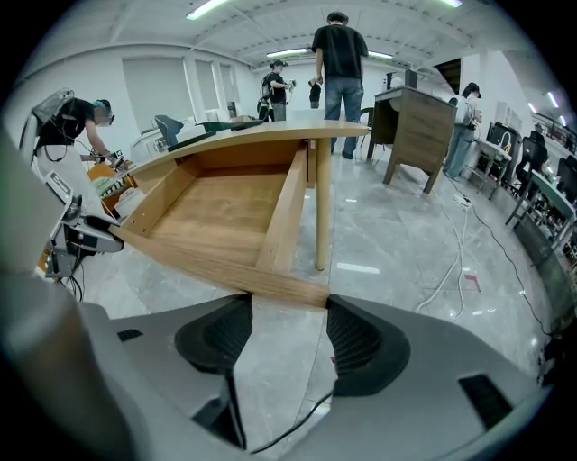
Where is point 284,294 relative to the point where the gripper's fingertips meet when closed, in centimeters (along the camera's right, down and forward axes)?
(0.6, -1.2, -2.7)

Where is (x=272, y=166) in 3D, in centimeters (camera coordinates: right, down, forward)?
(-3.5, -16.1, 32.5)

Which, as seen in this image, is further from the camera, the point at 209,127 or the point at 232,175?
the point at 209,127

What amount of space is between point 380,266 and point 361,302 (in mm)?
528

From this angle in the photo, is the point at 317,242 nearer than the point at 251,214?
No

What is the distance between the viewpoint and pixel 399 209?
0.710 m

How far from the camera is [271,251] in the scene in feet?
0.350

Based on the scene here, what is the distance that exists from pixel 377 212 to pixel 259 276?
2.743 ft

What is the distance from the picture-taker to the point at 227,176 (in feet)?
1.083

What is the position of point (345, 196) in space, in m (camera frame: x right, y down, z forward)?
(0.392, -0.216, 0.841)

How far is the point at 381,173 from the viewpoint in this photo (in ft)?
3.662

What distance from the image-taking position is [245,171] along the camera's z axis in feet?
1.079

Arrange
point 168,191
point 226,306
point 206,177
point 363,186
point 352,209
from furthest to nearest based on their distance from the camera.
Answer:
point 363,186 > point 352,209 > point 206,177 > point 168,191 > point 226,306

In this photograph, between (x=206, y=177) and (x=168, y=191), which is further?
(x=206, y=177)

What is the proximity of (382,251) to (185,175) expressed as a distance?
2.549 ft

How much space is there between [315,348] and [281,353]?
0.317ft

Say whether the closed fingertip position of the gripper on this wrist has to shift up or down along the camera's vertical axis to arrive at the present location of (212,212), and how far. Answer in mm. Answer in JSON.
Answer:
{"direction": "up", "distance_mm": 81}

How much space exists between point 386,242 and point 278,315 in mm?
560

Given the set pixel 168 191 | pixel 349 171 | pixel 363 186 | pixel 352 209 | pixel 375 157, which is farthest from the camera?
pixel 375 157

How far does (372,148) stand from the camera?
132.5 cm

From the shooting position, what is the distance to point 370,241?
1.847 ft

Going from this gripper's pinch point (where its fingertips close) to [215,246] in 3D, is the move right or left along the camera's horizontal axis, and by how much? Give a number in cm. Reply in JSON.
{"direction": "left", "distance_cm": 8.5}

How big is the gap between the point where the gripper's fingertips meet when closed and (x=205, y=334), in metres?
0.067

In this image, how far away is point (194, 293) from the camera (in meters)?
0.449

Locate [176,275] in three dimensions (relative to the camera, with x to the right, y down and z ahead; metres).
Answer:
(-0.511, 0.217, 0.508)

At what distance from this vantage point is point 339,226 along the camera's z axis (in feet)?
2.135
